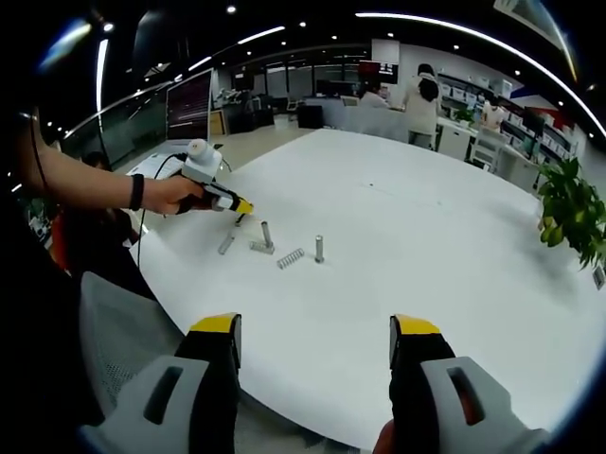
The spot at pixel (360,388) is at a depth of 19.6 centimetres.
Given the spot at pixel (273,185) and the spot at pixel (371,75), the farther one from the lens is the spot at pixel (371,75).
The estimated depth of the spot at pixel (458,314) from the camera is 25.4 centimetres.
The camera is separated from the spot at pixel (361,158) by 74.2 centimetres.
